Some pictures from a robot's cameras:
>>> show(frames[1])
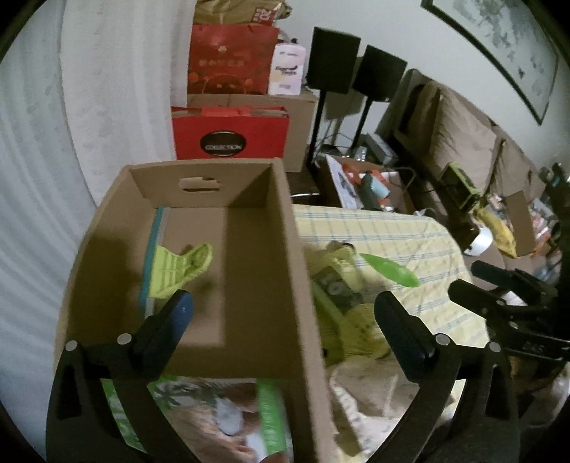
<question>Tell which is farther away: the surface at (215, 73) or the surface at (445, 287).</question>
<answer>I think the surface at (215, 73).</answer>
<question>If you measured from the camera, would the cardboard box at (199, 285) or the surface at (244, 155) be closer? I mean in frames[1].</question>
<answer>Looks like the cardboard box at (199, 285).</answer>
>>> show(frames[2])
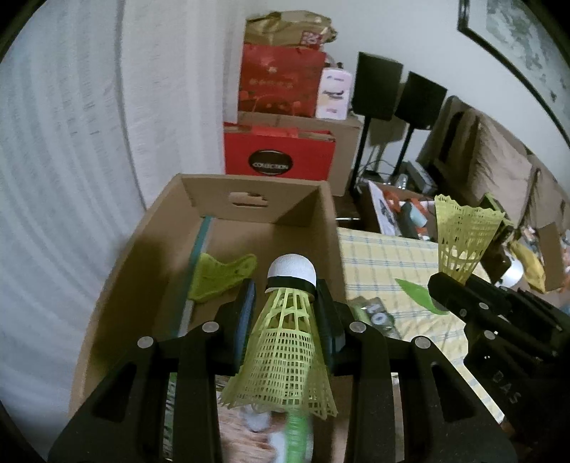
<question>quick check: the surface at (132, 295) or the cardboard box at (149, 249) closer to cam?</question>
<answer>The surface at (132, 295), by the look of it.</answer>
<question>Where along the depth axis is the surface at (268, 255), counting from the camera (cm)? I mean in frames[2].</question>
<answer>Close to 32.2 centimetres.</answer>
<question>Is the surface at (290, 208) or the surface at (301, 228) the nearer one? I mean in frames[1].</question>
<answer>The surface at (290, 208), it seems.</answer>
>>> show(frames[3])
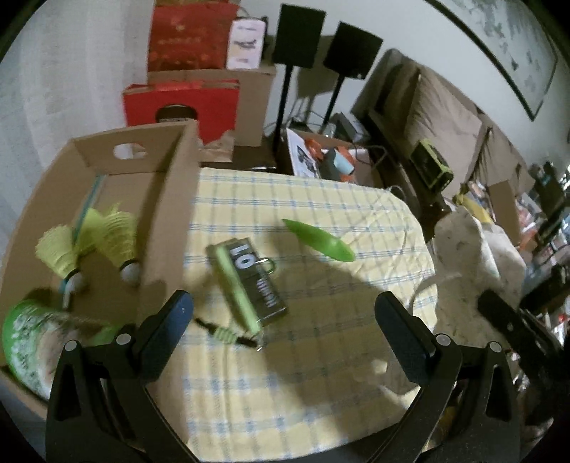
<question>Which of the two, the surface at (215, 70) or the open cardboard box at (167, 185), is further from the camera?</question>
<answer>The surface at (215, 70) is farther.</answer>
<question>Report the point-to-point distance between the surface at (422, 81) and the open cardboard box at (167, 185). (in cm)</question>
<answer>About 100.6 centimetres.</answer>
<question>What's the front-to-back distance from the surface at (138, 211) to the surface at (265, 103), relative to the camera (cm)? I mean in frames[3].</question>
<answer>The gap is 31.3 centimetres.</answer>
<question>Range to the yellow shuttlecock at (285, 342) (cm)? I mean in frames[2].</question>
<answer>It's about 8.1 centimetres away.</answer>
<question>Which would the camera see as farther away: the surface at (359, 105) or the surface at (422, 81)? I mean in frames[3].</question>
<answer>The surface at (359, 105) is farther.</answer>
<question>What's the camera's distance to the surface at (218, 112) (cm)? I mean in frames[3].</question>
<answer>48.8 centimetres or so.</answer>
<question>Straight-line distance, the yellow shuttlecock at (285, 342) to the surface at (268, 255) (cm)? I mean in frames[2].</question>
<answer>Close to 24.3 centimetres.</answer>
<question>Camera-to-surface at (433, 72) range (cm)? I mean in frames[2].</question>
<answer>Close to 63.4 centimetres.</answer>
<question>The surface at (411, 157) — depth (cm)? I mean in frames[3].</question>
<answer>I'd estimate 57.8 centimetres.</answer>
